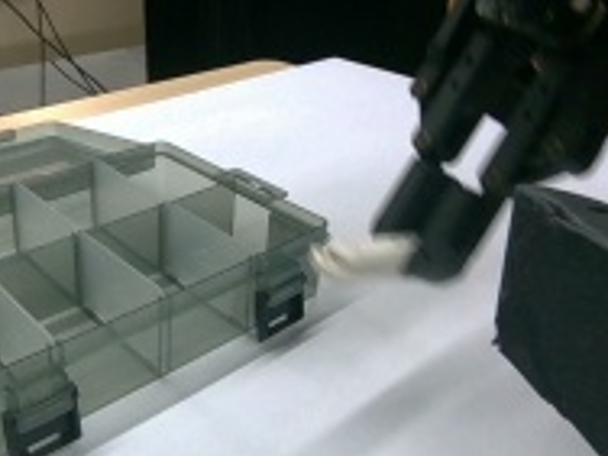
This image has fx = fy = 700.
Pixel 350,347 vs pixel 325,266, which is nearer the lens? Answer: Pixel 325,266.
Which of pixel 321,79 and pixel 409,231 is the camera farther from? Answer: Pixel 321,79.
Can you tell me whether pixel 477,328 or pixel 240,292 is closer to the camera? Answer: Pixel 240,292.
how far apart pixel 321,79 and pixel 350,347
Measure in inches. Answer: 17.3 in.
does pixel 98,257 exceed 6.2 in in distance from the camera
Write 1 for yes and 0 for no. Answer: 1
